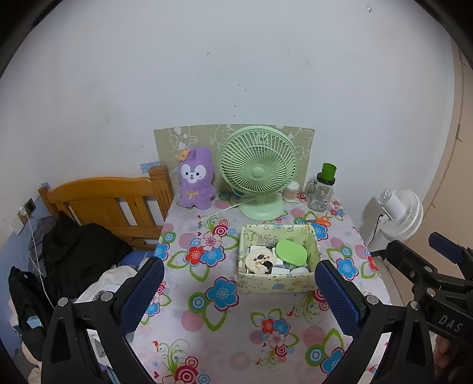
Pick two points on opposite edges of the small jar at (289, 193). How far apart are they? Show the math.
Actual span: about 8.8 cm
Edges: (286, 202), (294, 181)
Apparent span = sqrt((294 - 286)^2 + (202 - 181)^2) = 22 px
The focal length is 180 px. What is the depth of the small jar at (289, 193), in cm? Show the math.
Distance from the camera = focal length * actual span / apparent span = 180 * 8.8 / 22 = 72.0 cm
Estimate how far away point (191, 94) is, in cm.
50.3
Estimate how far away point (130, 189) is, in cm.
67.1
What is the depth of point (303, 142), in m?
0.630
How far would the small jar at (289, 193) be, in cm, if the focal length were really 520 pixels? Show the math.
Distance from the camera = focal length * actual span / apparent span = 520 * 8.8 / 22 = 208.0 cm
